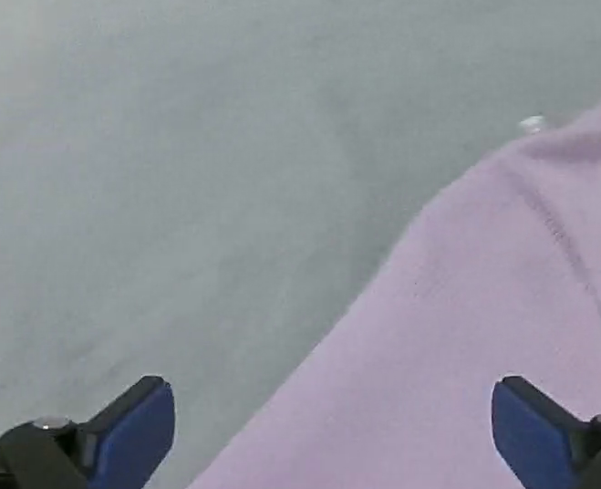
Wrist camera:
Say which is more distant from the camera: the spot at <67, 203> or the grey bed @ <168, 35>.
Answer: grey bed @ <168, 35>
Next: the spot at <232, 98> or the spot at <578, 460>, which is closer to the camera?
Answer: spot at <578, 460>
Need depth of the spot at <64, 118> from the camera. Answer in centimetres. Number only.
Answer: 40.1
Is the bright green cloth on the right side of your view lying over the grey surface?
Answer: The cloth there is light purple, not green.
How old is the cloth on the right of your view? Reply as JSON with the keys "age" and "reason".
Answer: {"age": null, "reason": "The cloth's age can't be told from a photo."}
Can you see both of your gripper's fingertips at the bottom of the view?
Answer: Yes, one on each side.
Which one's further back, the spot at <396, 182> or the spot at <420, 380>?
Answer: spot at <396, 182>
